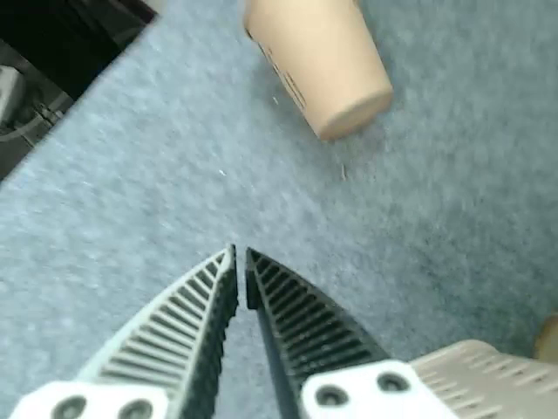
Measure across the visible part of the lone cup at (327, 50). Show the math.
Physical size ≈ 5.7 cm
Endpoints: (278, 76), (368, 30)
Size in pixels = √((368 − 278)² + (76 − 30)²) = 101 px
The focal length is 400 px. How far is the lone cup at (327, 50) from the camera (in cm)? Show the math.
Distance = focal length × physical size ÷ size in pixels = 400 × 5.7 ÷ 101 = 22.6 cm
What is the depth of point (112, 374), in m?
0.083
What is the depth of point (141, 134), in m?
0.290
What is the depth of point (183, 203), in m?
0.271
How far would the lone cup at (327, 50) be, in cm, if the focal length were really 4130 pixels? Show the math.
Distance = focal length × physical size ÷ size in pixels = 4130 × 5.7 ÷ 101 = 233.1 cm
